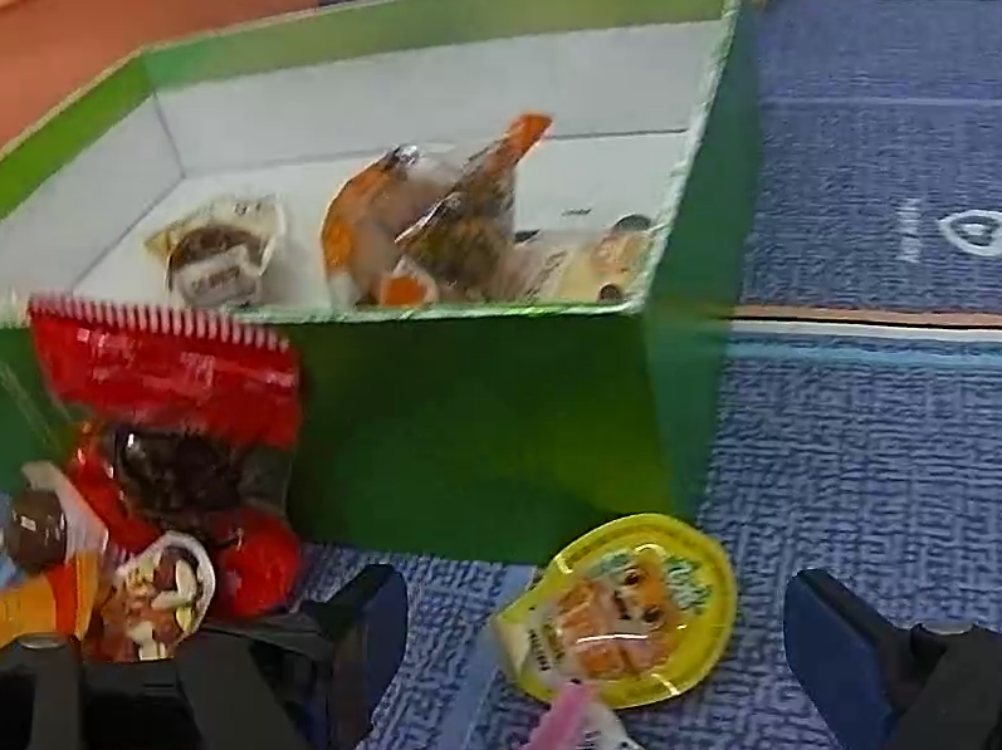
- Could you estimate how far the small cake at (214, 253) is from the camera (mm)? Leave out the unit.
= 293
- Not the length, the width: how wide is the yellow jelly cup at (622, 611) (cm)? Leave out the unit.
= 4.6
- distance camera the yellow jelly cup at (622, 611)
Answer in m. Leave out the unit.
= 0.166
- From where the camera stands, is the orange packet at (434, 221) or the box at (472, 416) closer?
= box
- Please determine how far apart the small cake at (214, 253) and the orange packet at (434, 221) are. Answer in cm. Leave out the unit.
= 11.3
